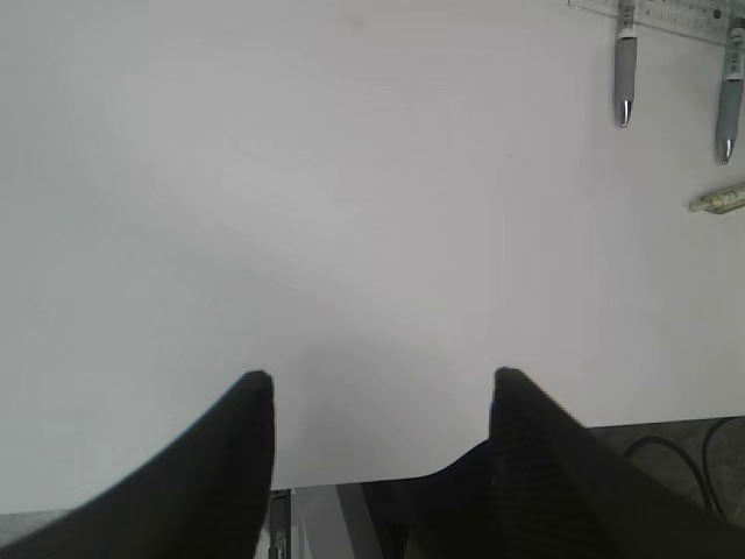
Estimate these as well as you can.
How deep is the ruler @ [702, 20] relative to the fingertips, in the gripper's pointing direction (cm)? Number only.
31.3

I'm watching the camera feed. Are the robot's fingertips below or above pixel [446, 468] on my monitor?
above

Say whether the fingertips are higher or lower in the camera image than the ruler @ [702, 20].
lower

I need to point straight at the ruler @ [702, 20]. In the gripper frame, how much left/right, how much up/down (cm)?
21.3 to the right / 8.4 up

